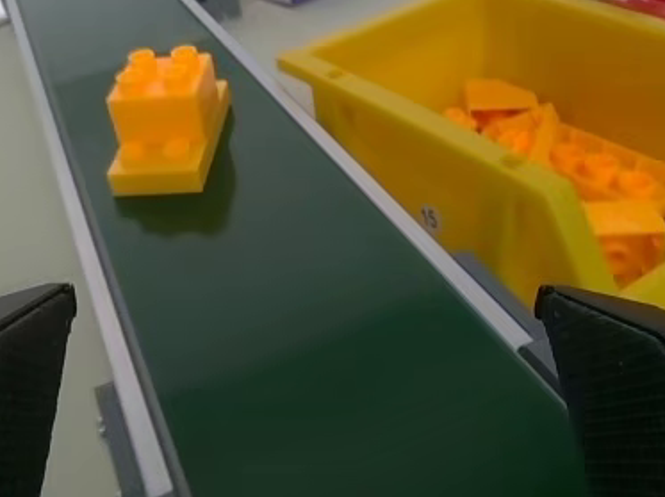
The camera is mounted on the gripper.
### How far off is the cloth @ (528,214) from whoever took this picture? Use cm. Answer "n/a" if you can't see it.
n/a

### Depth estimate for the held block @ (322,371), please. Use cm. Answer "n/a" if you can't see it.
n/a

### Is the camera closer to the block @ (166,118) than to point (644,383)? Reply YES or NO. Answer "n/a" if you can't see it.
NO

